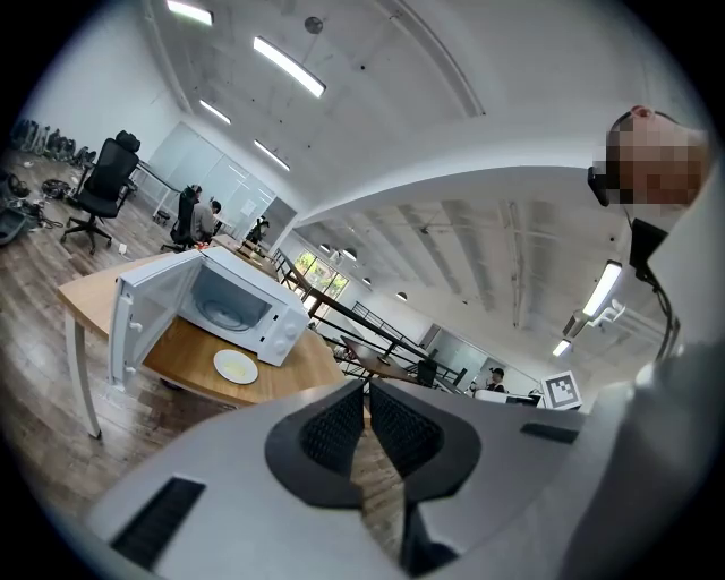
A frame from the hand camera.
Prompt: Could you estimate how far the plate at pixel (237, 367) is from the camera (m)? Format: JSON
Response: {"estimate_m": 0.45}

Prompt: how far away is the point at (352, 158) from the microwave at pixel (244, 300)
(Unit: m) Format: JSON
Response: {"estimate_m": 3.80}

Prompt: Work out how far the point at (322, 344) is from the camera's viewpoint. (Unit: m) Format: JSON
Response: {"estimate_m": 1.16}

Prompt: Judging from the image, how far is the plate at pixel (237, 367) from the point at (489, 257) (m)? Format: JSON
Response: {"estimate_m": 4.17}

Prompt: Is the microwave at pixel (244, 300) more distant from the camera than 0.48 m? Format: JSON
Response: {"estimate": true}

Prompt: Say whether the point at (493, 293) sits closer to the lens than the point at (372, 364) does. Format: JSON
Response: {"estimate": false}

